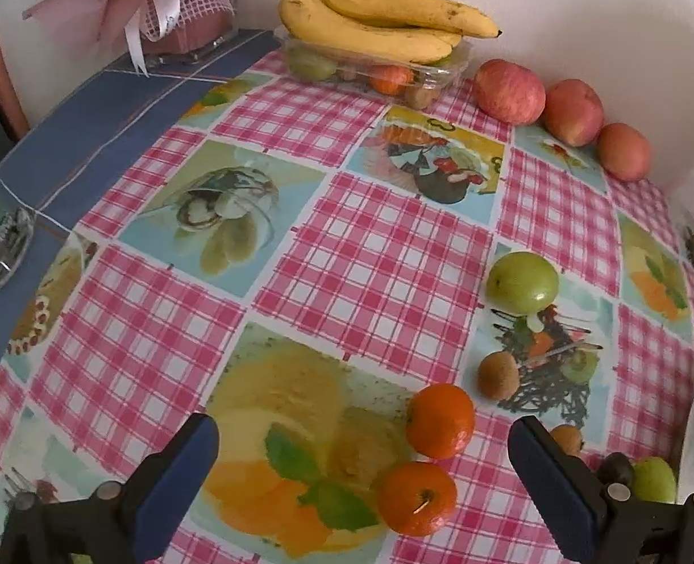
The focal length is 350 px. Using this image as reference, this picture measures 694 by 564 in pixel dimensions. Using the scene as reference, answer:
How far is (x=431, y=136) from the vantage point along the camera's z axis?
0.282 meters

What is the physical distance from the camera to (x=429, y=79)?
10.85 inches

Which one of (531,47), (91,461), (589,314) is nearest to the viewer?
(91,461)

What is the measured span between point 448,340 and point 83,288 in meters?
0.243

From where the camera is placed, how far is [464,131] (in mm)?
297

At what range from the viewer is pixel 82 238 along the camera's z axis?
20.9 cm

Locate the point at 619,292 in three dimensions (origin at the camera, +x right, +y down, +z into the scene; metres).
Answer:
(0.222, 0.003, 0.223)

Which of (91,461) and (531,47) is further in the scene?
(531,47)

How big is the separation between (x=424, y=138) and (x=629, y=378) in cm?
25.6

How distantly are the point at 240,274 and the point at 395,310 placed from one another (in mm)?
95

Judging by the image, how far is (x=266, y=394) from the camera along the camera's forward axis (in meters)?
0.172

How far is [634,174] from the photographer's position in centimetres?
28.1

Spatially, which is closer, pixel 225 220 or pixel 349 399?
pixel 349 399

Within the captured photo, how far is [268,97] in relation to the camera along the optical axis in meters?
0.297

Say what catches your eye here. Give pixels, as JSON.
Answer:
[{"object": "clear plastic tray", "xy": [434, 76]}]

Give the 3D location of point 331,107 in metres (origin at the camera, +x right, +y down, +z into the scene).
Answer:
(-0.016, -0.161, 0.293)

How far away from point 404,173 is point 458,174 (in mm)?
46

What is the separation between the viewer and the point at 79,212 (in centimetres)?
22.1
